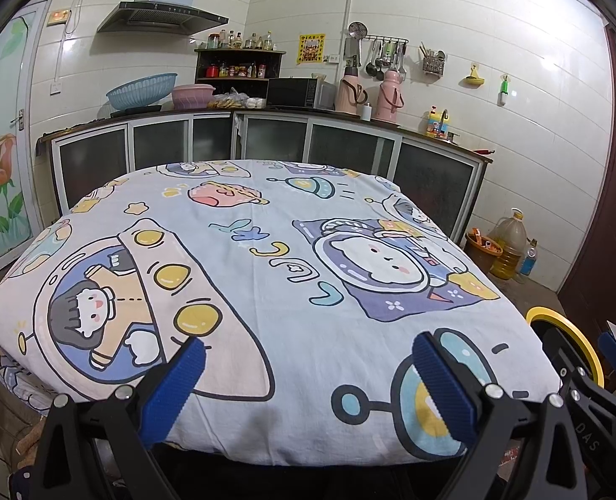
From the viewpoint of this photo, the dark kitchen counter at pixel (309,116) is 1.50 metres away.
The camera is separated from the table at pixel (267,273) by 0.30 metres.
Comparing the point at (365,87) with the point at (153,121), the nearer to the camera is the point at (153,121).
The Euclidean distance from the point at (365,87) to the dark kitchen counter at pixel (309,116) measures 0.65 metres.
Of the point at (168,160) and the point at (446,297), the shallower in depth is the point at (446,297).
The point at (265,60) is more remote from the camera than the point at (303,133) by 0.41 metres.
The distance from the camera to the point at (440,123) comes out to 1.49 metres.
